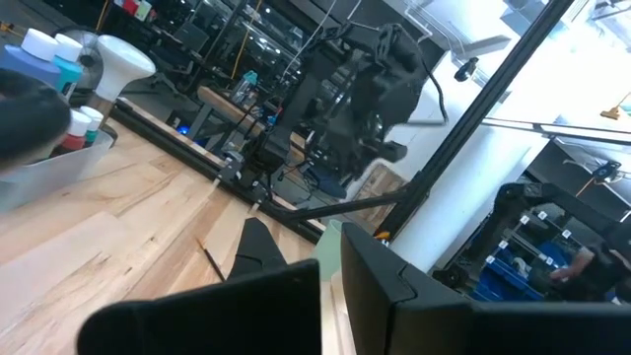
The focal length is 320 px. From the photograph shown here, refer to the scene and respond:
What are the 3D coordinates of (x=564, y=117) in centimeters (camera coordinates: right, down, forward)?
(249.8, -63.8, 319.9)

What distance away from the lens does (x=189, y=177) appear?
0.689 metres

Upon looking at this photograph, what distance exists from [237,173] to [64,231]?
42.2 centimetres

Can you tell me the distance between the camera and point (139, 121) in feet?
2.402

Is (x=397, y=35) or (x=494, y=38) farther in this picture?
(x=494, y=38)

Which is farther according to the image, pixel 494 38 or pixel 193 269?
pixel 494 38

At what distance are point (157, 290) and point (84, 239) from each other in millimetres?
103

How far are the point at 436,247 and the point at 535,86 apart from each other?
208.3 centimetres

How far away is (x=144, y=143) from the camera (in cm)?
68.8

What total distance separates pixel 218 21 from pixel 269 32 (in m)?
0.597

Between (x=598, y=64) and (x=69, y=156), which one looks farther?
(x=598, y=64)

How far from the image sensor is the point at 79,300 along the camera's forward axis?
0.979 feet

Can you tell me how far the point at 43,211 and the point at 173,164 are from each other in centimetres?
33.6

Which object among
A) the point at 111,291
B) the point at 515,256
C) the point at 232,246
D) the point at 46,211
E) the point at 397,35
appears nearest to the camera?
the point at 111,291

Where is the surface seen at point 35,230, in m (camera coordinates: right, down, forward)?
(-0.299, 0.052, 0.335)

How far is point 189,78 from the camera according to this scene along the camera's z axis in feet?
12.088

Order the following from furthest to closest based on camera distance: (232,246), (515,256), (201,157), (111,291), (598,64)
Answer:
(515,256)
(598,64)
(201,157)
(232,246)
(111,291)

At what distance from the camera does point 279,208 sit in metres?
0.786

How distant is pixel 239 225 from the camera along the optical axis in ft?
2.088

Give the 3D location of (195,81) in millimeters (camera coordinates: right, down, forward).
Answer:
(-1418, -1155, 3694)

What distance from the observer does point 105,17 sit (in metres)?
3.543

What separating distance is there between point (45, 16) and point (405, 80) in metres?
4.708

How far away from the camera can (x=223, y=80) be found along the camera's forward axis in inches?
146.27
